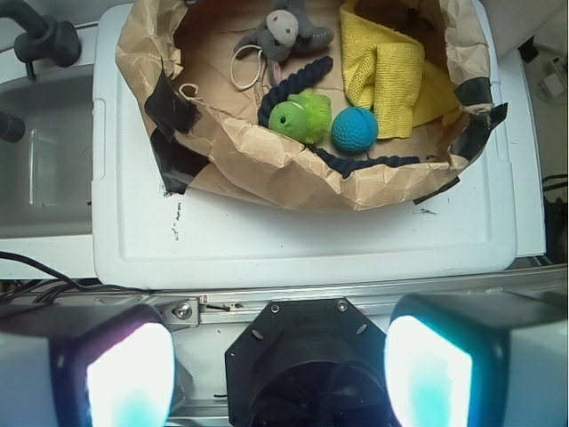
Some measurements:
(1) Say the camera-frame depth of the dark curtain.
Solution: I can't tell, because I don't see any dark curtain.
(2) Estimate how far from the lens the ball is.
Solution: ~250 mm
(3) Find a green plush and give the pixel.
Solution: (300, 118)
